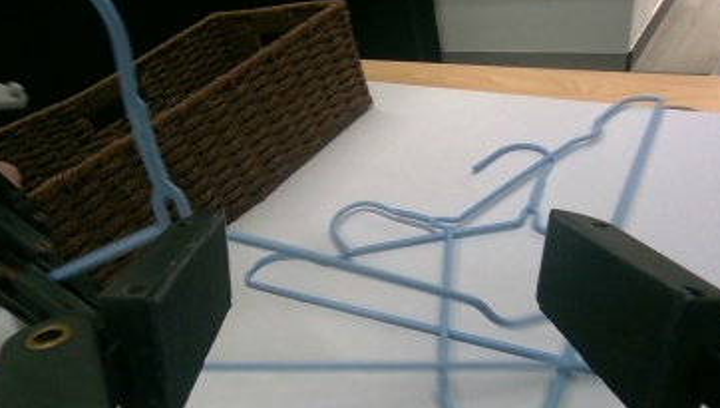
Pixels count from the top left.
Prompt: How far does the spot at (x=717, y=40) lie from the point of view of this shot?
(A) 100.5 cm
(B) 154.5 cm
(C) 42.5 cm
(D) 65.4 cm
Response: B

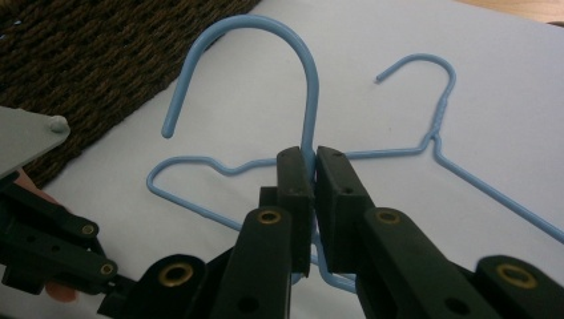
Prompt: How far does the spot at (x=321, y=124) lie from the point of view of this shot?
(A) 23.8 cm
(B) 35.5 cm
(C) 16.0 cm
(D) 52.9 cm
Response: A

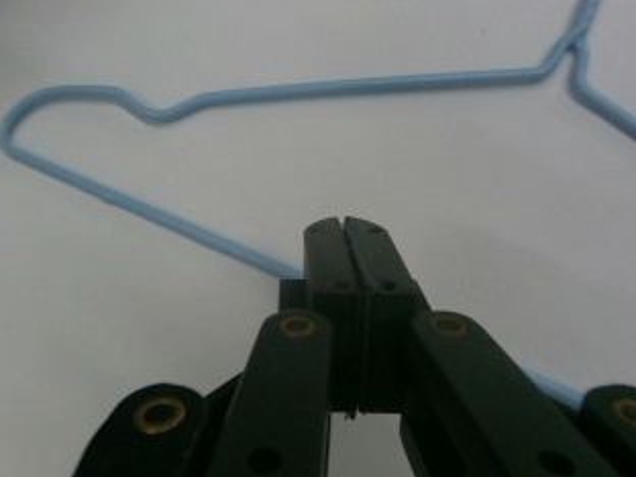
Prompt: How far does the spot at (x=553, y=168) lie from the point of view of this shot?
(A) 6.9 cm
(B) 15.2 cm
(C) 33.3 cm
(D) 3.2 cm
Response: B

